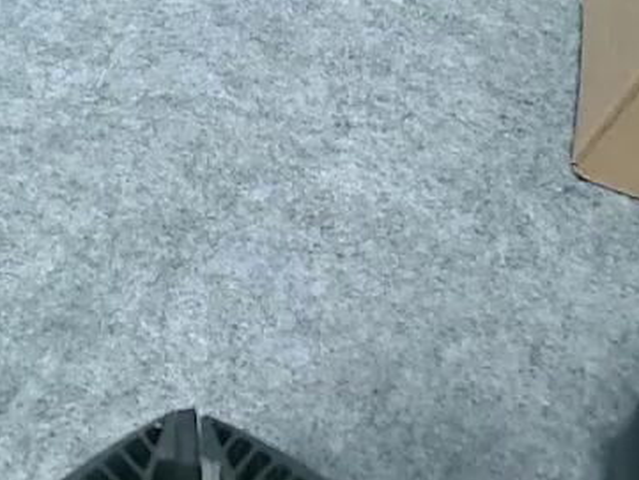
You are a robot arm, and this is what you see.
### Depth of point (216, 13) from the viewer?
roughly 25.4 centimeters

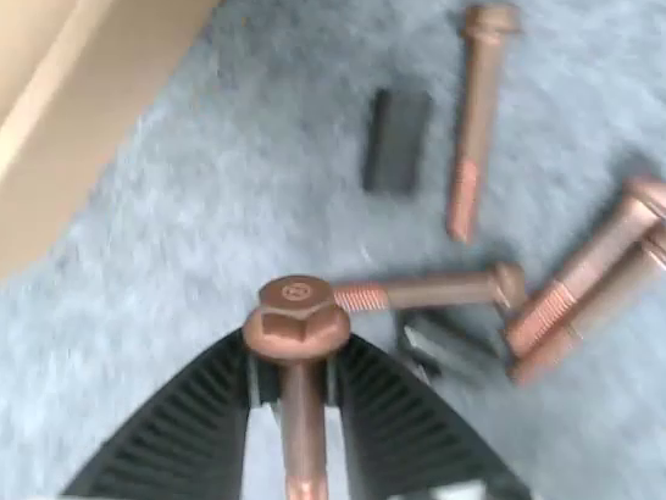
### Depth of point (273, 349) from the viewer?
roughly 11.2 centimeters

